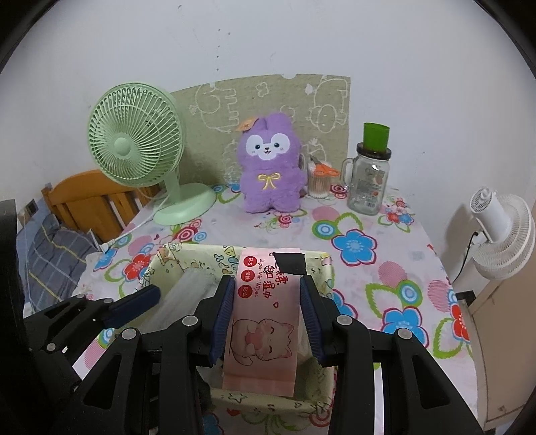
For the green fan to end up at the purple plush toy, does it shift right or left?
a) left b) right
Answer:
b)
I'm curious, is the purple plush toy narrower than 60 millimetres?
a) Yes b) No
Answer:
b)
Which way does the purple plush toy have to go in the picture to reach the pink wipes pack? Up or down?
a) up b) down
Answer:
b)
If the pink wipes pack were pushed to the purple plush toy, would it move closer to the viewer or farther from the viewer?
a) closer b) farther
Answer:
b)
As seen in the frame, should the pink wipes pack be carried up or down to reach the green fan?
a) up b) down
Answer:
a)
